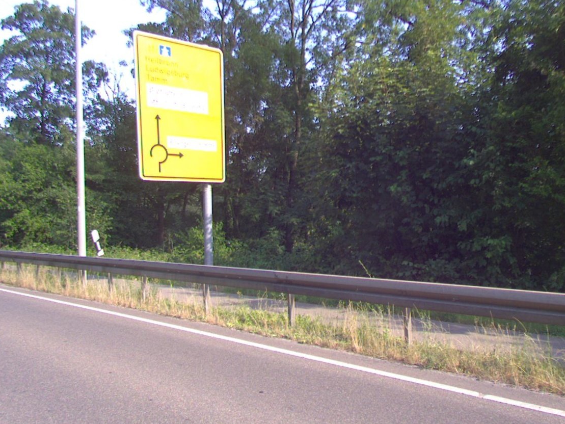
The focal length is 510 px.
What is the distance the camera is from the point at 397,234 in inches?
446

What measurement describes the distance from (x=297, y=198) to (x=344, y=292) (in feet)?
58.1

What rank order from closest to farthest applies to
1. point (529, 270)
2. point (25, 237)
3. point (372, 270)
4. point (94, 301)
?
1. point (529, 270)
2. point (94, 301)
3. point (372, 270)
4. point (25, 237)

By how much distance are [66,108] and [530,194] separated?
30.8 m

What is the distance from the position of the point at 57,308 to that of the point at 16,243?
2158cm

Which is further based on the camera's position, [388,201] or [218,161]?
[218,161]

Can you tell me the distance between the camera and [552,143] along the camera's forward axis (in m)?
8.22

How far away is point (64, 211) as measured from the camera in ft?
78.8

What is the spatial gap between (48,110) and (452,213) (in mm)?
29958

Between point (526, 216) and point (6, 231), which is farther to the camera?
point (6, 231)

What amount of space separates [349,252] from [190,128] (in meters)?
4.94

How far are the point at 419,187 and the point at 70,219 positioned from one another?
67.4 ft

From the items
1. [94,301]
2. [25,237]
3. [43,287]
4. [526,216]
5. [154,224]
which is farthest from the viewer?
[154,224]

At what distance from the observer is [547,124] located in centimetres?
813

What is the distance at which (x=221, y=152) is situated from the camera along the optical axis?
43.5 feet

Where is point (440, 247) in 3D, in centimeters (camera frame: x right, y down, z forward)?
(360, 79, 1139)

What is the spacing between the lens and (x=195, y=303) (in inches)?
402

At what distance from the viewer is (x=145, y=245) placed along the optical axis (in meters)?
36.2

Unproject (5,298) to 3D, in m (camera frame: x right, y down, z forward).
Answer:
(-5.79, 1.77, 10.90)

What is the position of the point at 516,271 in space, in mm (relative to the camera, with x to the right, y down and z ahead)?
(4048, 998, 8591)

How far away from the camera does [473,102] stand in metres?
11.3

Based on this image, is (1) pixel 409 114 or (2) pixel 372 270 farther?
(2) pixel 372 270

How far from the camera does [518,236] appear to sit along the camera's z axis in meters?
8.88
